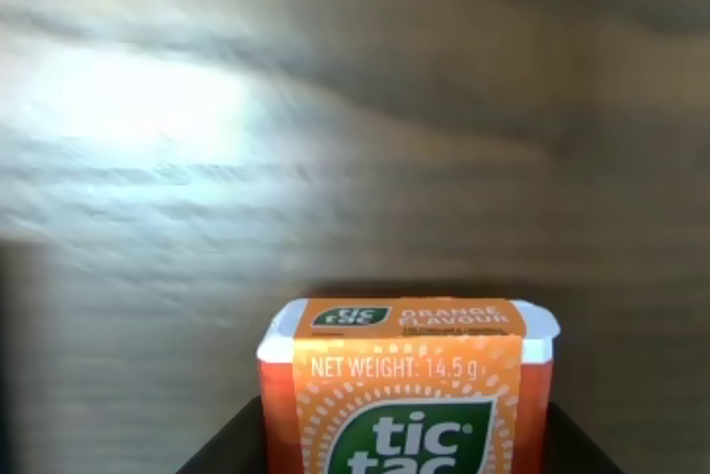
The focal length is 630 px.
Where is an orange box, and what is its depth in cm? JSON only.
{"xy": [402, 379], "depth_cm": 7.7}
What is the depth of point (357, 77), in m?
0.10
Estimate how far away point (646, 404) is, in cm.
11.1
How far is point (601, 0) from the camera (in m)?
0.10
